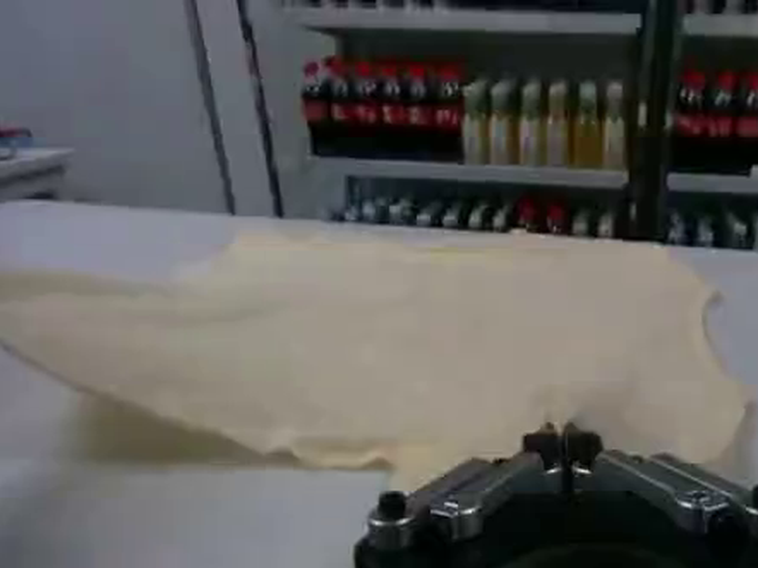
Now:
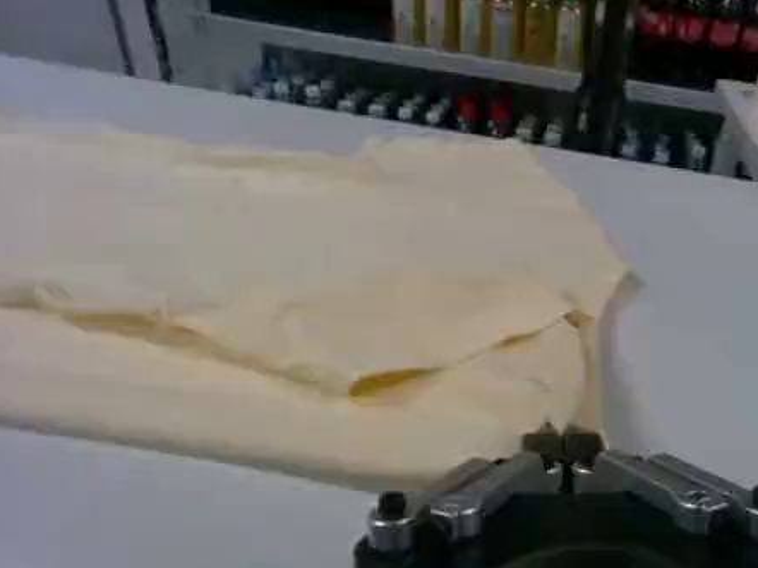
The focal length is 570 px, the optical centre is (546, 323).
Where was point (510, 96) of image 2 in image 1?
[565, 197]
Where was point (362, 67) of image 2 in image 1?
[436, 186]
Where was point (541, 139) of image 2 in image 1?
[596, 231]
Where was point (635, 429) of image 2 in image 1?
[741, 439]
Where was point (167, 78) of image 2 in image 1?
[277, 209]
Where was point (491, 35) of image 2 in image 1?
[546, 149]
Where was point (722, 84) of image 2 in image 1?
[757, 170]
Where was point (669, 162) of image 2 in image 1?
[715, 240]
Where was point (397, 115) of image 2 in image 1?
[467, 223]
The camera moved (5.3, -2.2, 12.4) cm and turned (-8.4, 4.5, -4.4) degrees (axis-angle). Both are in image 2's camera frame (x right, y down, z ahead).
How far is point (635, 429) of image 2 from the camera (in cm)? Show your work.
Same point in image 1: (741, 439)
Lens distortion: small
Corrected for the turn = (741, 439) rotated by (8.4, -4.5, 4.4) degrees = (683, 365)
Parallax in y = 365 - 429 = -64 px
Pixels from centre = 365 - 323 = 42 px
Depth = (focal length * move down - pixels from centre * move ahead) / parallax = (570 * (-2.2) - 42 * 12.4) / (-64) = (-1254 - 520.8) / (-64) = -1774.8 / (-64) = 27.7 cm
